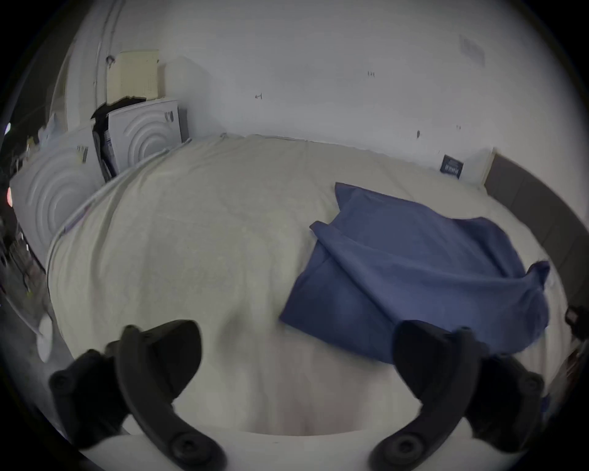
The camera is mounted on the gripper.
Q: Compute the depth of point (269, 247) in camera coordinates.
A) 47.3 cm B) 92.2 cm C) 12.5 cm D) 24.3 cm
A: D
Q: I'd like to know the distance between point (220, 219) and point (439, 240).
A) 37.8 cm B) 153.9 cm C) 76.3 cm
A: A
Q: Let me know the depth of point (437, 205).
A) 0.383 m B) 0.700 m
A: A
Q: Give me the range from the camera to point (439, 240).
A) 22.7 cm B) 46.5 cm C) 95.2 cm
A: A
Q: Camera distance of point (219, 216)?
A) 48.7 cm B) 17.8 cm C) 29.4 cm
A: C
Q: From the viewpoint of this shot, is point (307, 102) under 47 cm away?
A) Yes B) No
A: B
